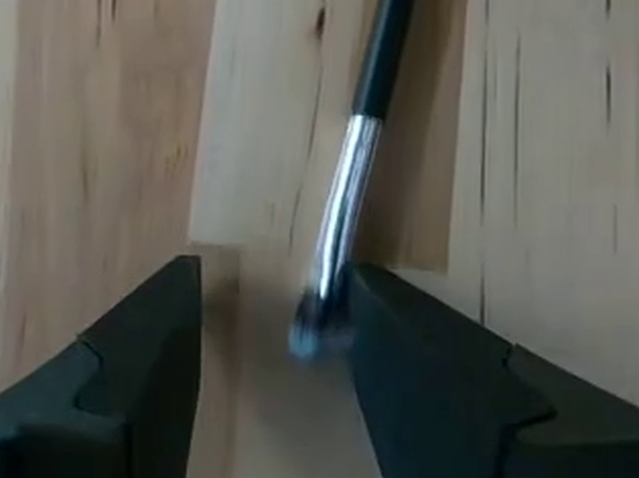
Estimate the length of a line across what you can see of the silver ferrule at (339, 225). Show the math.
Real span ≈ 3.3 cm
Opposite edges: (322, 314), (362, 116)
Apparent span = √((362 − 322)² + (314 − 116)²) = 202 px
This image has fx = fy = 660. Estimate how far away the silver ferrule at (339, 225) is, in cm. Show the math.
Depth = focal length × real span ÷ apparent span = 660 × 3.3 ÷ 202 = 10.8 cm
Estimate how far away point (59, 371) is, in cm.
6.6
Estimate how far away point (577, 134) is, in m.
0.105
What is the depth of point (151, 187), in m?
0.111
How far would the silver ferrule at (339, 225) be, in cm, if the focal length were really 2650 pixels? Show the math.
Depth = focal length × real span ÷ apparent span = 2650 × 3.3 ÷ 202 = 43.3 cm
